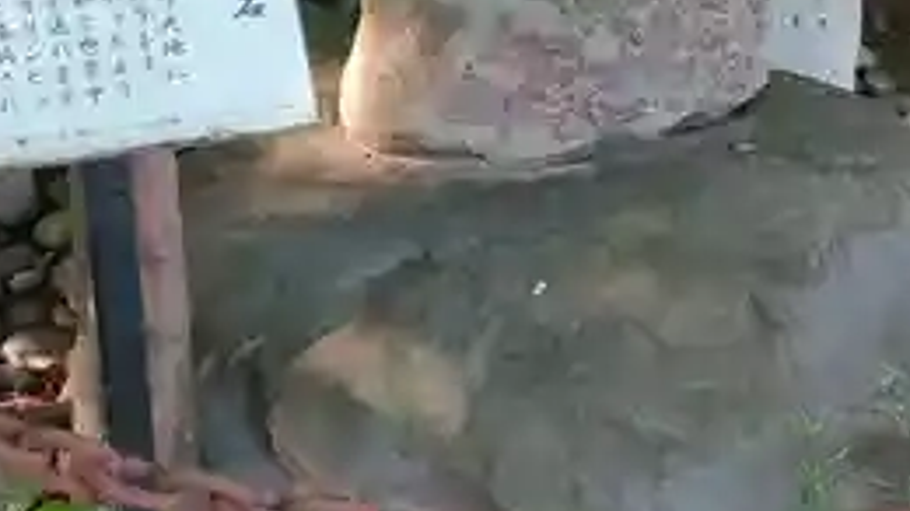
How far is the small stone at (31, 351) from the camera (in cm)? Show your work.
Endpoints: (0, 348), (71, 348)
Real size: about 12.5 cm
Size in the image = 71 - 0 = 71 px
Focal length: about 1960 px
Distance from the camera = focal length * real size / size in the image = 1960 * 12.5 / 71 = 345.1 cm
